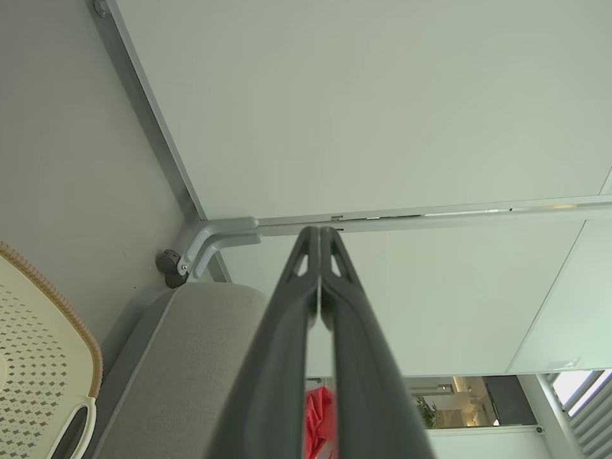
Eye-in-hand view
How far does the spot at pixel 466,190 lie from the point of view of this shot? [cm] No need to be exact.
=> I'd estimate 84 centimetres.
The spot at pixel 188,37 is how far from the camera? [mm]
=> Depth: 644 millimetres.
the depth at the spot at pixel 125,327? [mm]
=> It's 708 millimetres away.
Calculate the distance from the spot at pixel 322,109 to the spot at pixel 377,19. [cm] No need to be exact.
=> My estimate is 21 centimetres.
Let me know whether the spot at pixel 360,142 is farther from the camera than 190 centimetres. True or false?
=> False.
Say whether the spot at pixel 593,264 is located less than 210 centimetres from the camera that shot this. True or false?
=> True.
